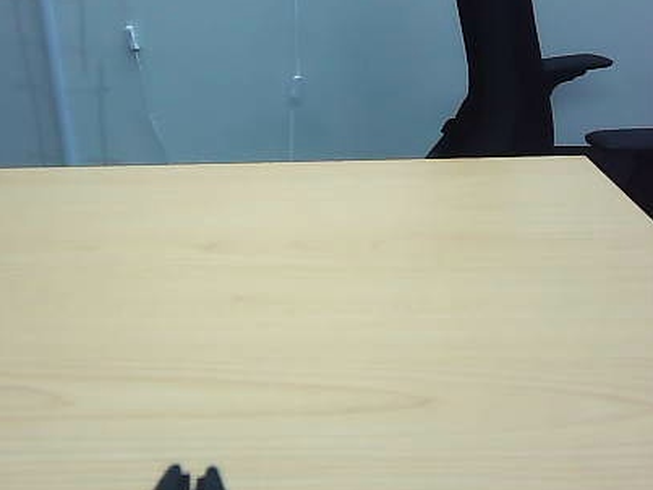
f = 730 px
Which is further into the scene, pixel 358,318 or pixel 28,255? pixel 28,255
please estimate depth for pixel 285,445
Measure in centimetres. approximately 37.4 centimeters
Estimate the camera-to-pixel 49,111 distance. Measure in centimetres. approximately 200.0 centimeters
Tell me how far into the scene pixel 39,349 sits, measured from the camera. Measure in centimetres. approximately 44.7 centimeters
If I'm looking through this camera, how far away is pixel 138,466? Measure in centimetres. approximately 35.8 centimeters
